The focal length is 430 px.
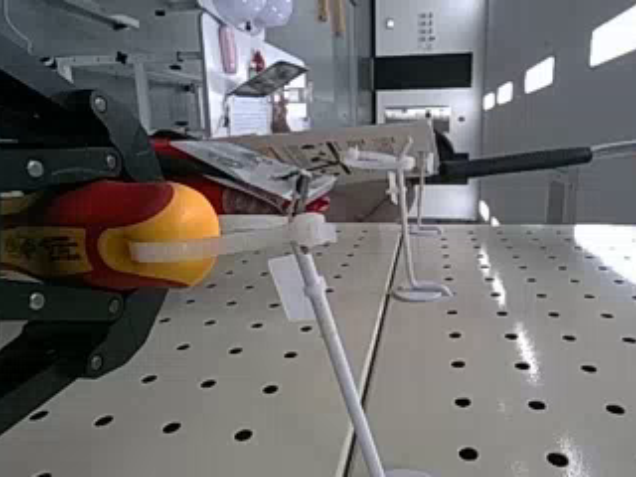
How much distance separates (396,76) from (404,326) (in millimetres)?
4897

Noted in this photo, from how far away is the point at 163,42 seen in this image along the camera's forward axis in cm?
227.2

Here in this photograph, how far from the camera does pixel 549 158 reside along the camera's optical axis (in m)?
0.36

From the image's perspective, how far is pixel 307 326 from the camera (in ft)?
0.80

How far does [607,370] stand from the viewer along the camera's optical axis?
17.8 cm

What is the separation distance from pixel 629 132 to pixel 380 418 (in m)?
2.94

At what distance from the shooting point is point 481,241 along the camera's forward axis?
0.39 meters

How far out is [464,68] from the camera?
14.429 feet

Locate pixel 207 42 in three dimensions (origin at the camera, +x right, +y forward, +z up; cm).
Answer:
(-36.4, 147.2, 65.4)

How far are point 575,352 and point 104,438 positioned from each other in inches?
8.04

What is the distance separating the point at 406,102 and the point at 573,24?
6.300ft

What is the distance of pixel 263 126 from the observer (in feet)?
6.36

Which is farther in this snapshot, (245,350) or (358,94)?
(358,94)

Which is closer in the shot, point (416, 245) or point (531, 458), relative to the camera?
point (531, 458)

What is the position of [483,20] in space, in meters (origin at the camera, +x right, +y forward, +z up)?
(1.695, 4.233, 2.230)

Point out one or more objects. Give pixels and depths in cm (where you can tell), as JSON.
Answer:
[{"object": "white hook", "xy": [334, 348], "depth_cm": 11.6}, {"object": "screwdriver", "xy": [193, 231]}]

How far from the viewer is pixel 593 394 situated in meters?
0.16

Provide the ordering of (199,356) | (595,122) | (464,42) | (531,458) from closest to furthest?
(531,458) → (199,356) → (595,122) → (464,42)
